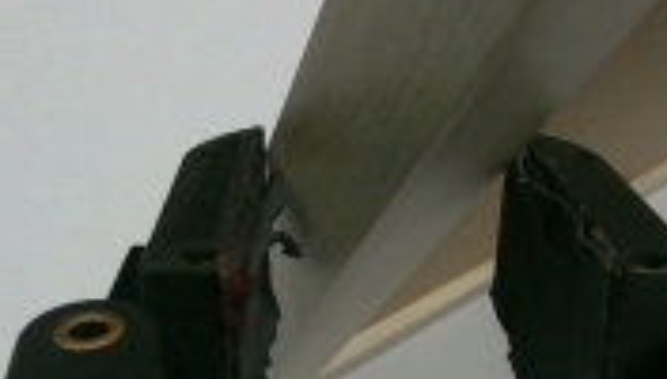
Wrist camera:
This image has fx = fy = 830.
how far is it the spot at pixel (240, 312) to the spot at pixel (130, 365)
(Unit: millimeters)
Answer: It's about 14 mm.
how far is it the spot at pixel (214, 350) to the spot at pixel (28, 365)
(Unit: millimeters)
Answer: It's about 17 mm.
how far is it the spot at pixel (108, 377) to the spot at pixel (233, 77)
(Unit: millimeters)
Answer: It's about 237 mm.
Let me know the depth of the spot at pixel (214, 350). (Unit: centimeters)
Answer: 7.5 cm from the camera.
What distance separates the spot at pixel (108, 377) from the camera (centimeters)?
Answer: Approximately 6.4 cm.
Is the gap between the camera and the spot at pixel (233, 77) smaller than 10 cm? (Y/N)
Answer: N.
